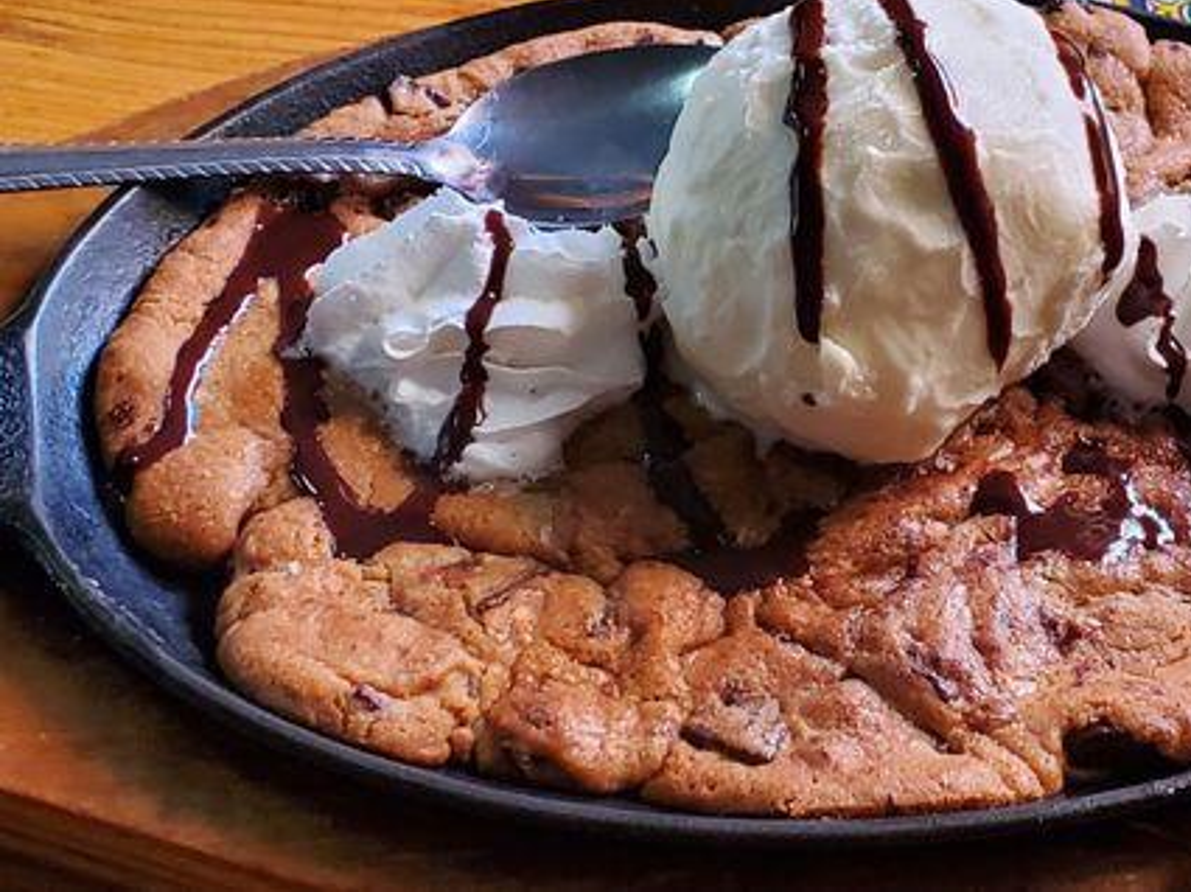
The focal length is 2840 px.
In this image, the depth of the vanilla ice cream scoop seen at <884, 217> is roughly 44.8cm.
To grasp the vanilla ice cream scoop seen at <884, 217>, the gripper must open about 8.1cm.
